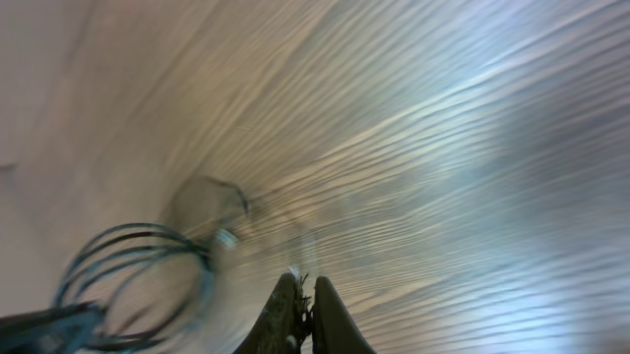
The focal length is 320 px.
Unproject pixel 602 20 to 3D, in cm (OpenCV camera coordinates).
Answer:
(19.4, -10.4, 21.2)

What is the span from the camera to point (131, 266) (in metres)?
0.646

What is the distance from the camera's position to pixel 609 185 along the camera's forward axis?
232mm

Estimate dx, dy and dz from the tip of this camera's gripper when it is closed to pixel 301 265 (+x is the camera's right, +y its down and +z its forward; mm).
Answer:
(-13, 81, 312)

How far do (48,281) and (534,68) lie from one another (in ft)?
3.695

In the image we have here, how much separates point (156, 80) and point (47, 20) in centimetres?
30.2

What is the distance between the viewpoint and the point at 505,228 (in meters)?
0.275

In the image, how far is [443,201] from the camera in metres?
0.295

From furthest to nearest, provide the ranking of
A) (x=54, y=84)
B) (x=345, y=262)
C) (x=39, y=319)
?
(x=54, y=84) → (x=345, y=262) → (x=39, y=319)

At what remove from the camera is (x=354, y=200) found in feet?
1.124

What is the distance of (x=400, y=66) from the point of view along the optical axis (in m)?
0.285

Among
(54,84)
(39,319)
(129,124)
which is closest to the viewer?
(39,319)

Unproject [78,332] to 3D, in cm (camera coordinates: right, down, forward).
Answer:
(-20.4, 13.8, 27.6)

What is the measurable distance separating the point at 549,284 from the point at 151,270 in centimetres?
61.9

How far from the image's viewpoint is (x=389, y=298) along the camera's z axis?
1.157 ft

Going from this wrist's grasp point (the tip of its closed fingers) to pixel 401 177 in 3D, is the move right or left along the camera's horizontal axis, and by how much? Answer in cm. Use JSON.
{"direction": "right", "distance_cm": 8.7}

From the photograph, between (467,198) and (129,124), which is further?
(129,124)

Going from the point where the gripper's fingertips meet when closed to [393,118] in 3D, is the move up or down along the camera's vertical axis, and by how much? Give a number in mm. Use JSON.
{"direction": "up", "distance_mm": 88}

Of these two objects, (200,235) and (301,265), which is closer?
(301,265)

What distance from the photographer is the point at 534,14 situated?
229 mm

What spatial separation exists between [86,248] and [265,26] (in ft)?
2.303

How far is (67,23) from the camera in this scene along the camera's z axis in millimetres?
537

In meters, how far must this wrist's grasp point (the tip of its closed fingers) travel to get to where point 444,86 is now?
0.236

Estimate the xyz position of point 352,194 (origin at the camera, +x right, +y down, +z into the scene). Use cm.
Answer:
(4.3, 2.0, 34.2)

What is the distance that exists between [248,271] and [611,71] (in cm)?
43.9

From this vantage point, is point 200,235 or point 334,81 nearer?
point 334,81

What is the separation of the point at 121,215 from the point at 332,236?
18.03 inches
